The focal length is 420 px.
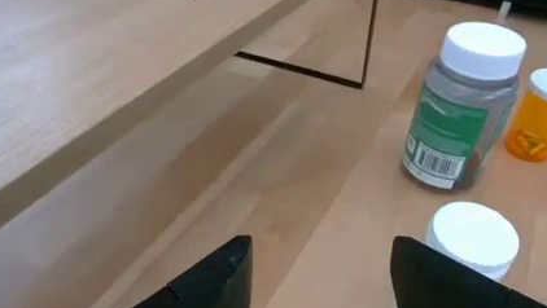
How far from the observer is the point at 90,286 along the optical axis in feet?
0.884

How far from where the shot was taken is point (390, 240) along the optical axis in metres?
0.298

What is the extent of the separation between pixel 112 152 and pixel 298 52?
0.901 feet

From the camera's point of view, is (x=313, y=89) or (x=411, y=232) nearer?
(x=411, y=232)

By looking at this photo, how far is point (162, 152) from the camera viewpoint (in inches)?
14.93

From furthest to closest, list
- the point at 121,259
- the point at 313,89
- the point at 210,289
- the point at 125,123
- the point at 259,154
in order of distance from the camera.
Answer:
the point at 313,89 > the point at 259,154 > the point at 121,259 > the point at 125,123 > the point at 210,289

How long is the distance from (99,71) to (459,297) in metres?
0.159

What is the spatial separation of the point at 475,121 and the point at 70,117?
0.252 meters

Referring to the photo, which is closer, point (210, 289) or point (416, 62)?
point (210, 289)

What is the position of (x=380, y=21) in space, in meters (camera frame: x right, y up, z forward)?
(0.159, 0.196, 0.637)

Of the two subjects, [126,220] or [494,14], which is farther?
[494,14]

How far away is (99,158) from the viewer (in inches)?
14.64

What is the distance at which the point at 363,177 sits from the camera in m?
0.353

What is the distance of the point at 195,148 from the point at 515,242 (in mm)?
272

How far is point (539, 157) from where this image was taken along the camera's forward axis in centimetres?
36.8

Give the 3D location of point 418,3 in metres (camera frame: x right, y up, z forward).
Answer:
(0.236, 0.245, 0.701)

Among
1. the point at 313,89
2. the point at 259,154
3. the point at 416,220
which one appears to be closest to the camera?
the point at 416,220

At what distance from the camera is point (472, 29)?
0.294 meters

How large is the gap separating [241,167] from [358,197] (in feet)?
0.336

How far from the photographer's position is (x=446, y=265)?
3.35 inches

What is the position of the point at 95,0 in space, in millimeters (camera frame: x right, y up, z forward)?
(-99, 85, 242)

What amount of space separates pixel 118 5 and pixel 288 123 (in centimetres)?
21.1

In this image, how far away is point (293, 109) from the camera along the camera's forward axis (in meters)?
0.439
